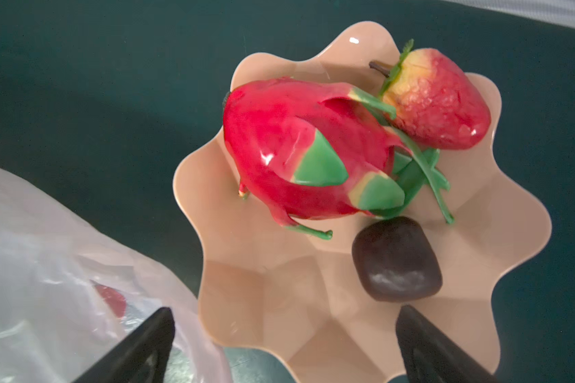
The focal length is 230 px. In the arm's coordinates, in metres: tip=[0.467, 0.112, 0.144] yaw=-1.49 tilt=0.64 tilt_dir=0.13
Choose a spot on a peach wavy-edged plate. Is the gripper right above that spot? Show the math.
Peach wavy-edged plate: pixel (286, 301)
Where the gripper would land: (282, 273)
Offset right in the picture ~ 0.002 m
Offset up in the picture ~ -0.020 m
Picture right, in the arm's axes = (cos(yaw), sin(yaw)) = (cos(-1.49), sin(-1.49)) = (0.081, -0.997)
Picture up, in the arm's axes = (-sin(yaw), cos(yaw)) = (0.997, 0.081)
Move = offset right * picture right + offset up * picture up = 0.002 * (0.081, -0.997) + (-0.020) * (0.997, 0.081) = (-0.020, -0.004) m
Target = tip + move = (0.467, 0.112) + (-0.020, -0.004) = (0.447, 0.108) m
Length of the move = sqrt((-0.020)**2 + (-0.004)**2) = 0.02040 m
Lined up (within 0.02 m)? 0.02040 >= 0.02, so no
